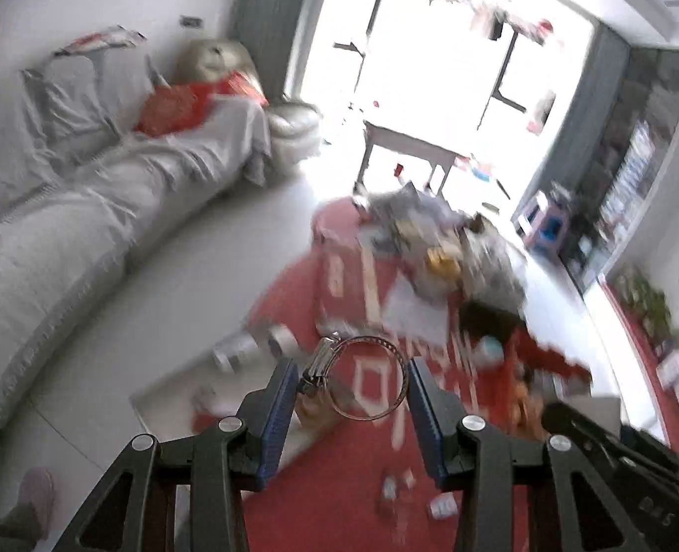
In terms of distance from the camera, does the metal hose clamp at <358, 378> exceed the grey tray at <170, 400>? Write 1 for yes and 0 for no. 1
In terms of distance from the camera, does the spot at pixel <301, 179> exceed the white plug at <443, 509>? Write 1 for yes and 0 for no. 1
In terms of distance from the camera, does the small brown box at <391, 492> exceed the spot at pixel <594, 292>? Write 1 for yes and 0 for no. 0
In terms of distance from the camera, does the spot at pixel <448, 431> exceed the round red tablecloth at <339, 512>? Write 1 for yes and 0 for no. 0
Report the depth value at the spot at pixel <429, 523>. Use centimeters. It's 32.4 cm away.
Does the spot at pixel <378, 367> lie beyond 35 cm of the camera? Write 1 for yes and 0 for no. 1
